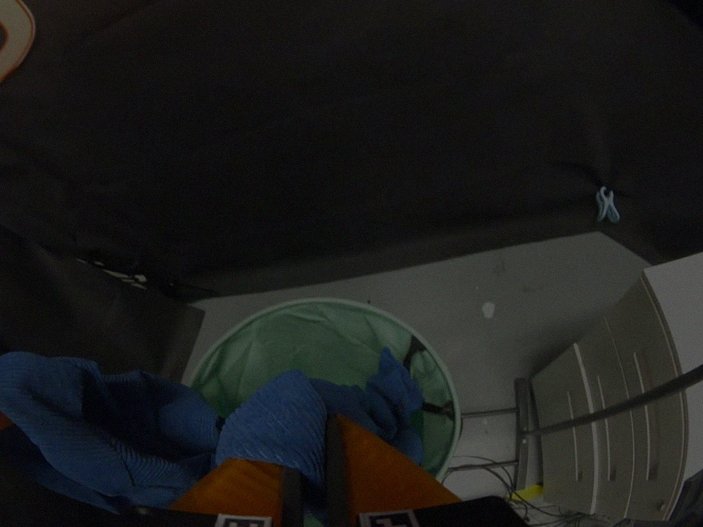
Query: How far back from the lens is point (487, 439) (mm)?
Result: 706 mm
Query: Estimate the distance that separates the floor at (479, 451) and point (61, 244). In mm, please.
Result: 1278 mm
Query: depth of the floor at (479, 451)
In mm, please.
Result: 690 mm
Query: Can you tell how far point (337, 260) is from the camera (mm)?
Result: 1026 mm
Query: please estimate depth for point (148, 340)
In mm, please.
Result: 927 mm
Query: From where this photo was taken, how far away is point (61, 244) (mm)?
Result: 681 mm
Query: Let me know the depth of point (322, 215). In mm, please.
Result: 867 mm
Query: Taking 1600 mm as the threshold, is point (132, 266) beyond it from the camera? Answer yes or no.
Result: no
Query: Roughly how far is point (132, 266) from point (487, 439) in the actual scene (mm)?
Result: 1137 mm
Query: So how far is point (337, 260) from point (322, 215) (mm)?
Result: 207 mm
